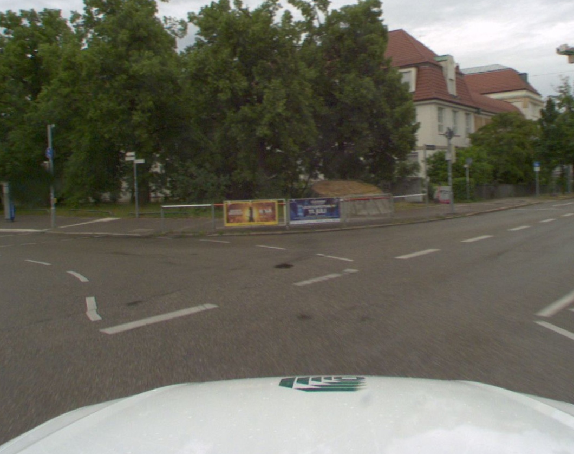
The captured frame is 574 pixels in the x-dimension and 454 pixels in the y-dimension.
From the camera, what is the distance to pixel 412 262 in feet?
31.0

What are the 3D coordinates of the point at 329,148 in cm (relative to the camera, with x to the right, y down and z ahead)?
(259, -459, 3041)

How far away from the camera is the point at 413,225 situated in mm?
17940

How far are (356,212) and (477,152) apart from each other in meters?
17.6

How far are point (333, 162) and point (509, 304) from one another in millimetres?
24843

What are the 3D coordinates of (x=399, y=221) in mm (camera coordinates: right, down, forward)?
(4219, -234, 19302)

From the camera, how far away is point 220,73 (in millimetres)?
22935

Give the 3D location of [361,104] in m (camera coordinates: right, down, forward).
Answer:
(4.32, -6.83, 28.93)

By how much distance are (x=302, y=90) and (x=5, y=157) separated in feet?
57.1

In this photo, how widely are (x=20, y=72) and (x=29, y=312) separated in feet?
93.8

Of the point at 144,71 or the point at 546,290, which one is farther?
the point at 144,71

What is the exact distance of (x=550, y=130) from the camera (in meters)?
41.1

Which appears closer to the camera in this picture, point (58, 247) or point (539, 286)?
point (539, 286)

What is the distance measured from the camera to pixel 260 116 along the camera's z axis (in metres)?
23.5

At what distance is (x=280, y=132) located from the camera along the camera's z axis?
2395 centimetres

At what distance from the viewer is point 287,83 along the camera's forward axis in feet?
84.0

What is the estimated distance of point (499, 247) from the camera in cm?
1075

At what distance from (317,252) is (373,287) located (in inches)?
165

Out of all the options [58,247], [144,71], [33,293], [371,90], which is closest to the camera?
[33,293]

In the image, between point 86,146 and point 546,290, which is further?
point 86,146

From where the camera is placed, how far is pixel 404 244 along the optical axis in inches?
482

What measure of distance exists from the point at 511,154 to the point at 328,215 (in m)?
33.7

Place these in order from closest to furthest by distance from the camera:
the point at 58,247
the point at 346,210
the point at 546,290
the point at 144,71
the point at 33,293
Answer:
the point at 546,290 → the point at 33,293 → the point at 58,247 → the point at 346,210 → the point at 144,71
